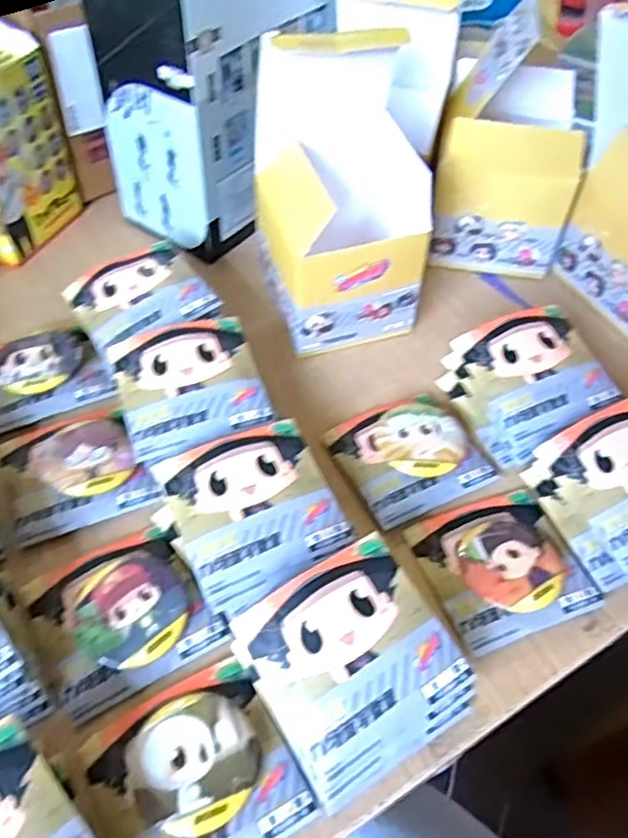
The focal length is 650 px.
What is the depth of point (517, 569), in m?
0.36
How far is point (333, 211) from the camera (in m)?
0.38
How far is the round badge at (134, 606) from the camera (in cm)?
33.8
